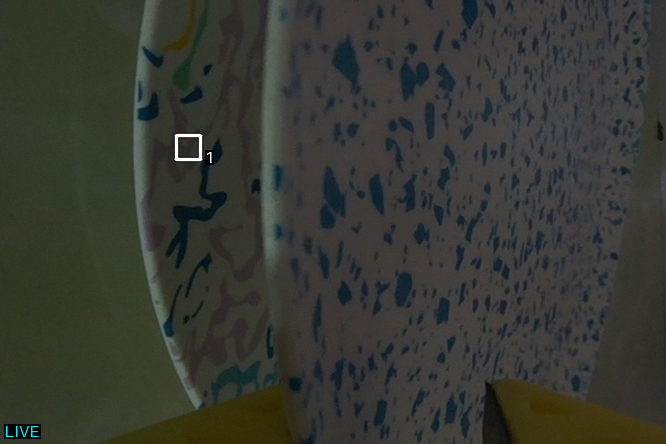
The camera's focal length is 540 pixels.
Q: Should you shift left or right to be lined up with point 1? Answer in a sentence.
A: I'd say left.
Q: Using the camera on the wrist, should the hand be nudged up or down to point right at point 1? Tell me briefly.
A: Should be up.
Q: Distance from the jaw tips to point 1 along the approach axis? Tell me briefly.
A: About 1.8 centimetres, forward only.
